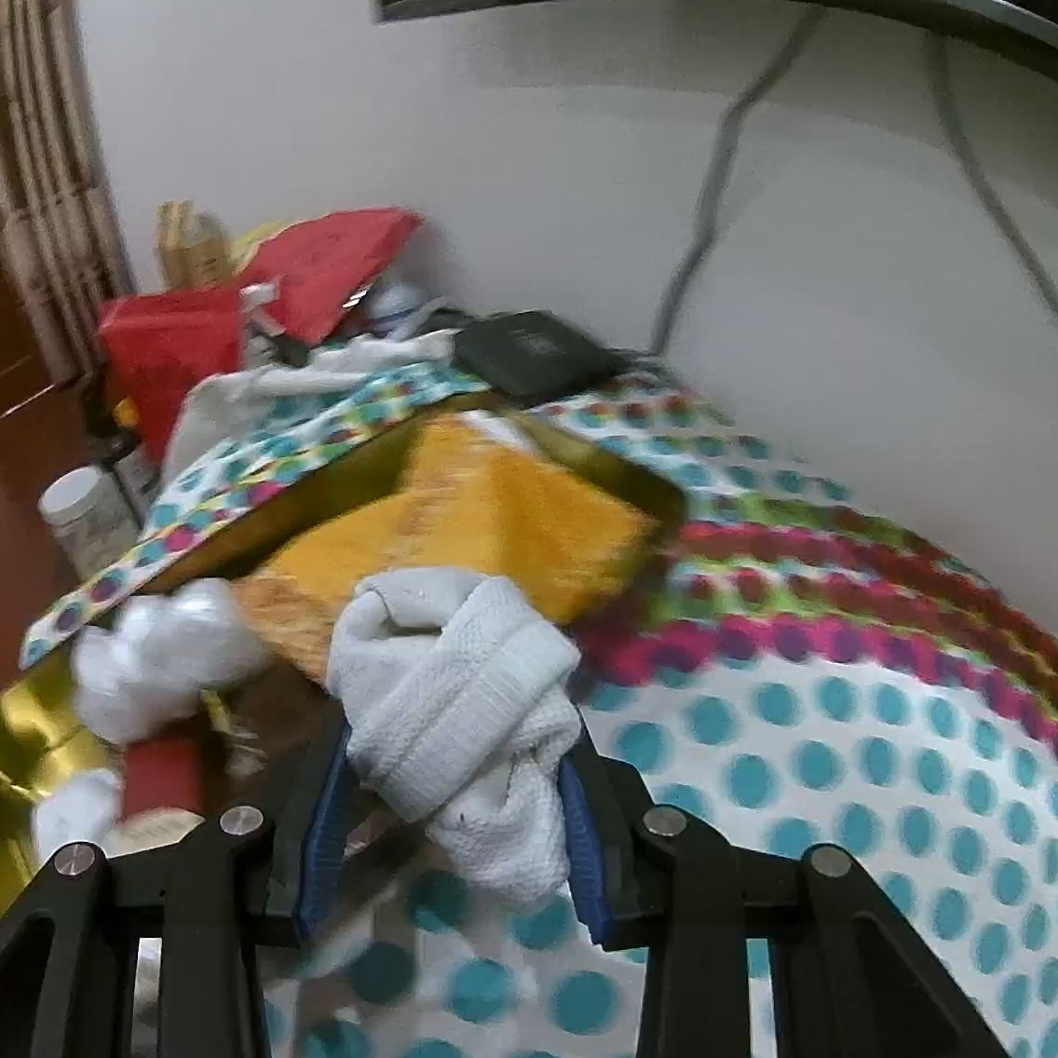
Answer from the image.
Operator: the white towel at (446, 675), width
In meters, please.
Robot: 0.040 meters
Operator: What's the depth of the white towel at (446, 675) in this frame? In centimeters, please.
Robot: 9.7 centimeters
